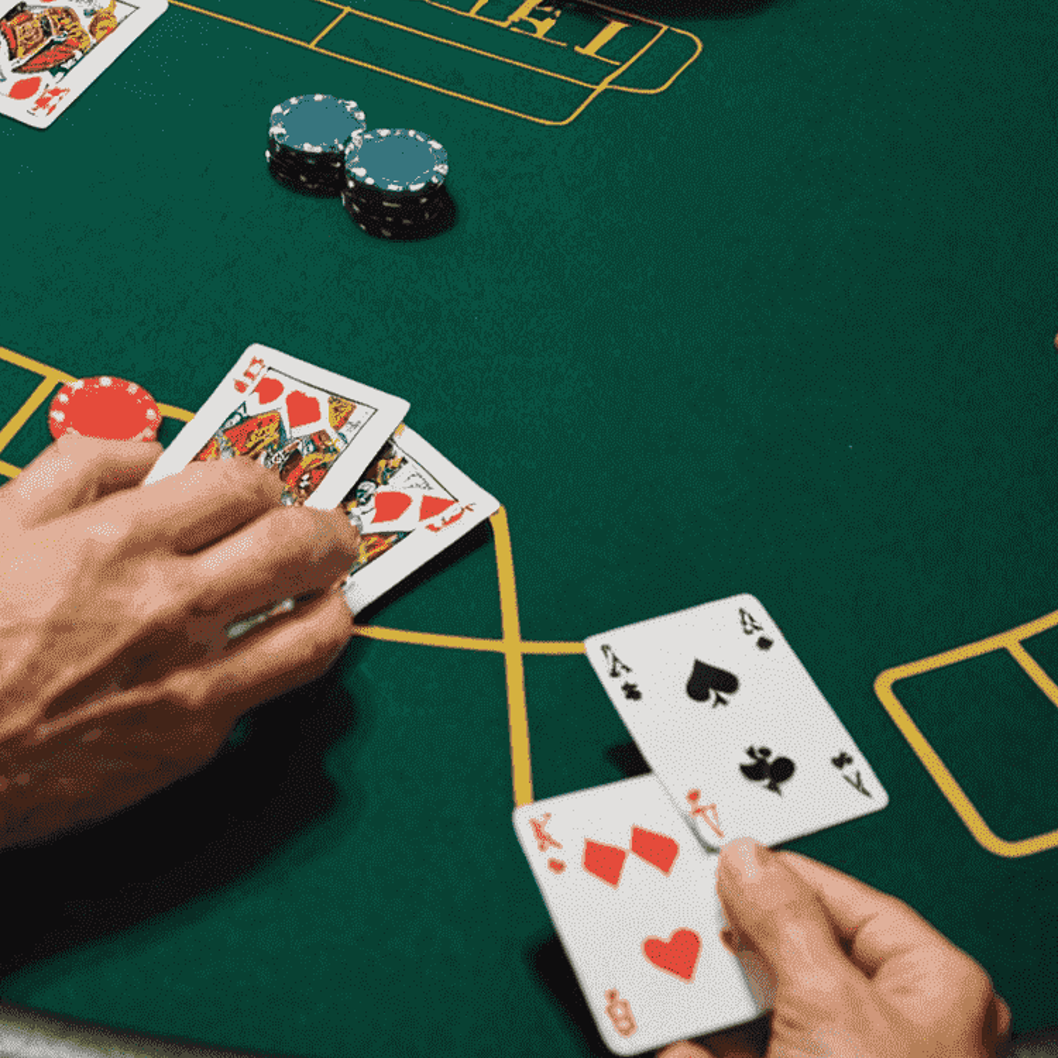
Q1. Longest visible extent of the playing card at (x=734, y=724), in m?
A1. 0.086 m, roughly.

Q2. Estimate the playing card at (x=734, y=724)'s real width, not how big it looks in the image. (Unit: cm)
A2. roughly 5.5 cm

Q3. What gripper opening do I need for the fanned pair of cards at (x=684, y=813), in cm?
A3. Approximately 9.5 cm.

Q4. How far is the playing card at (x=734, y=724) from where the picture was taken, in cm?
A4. Somewhere near 88.5 cm.

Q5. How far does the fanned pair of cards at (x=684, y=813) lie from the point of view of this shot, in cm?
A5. 87.3 cm from the camera.

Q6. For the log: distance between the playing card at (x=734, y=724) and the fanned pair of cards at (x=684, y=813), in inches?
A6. Approximately 1.2 in.

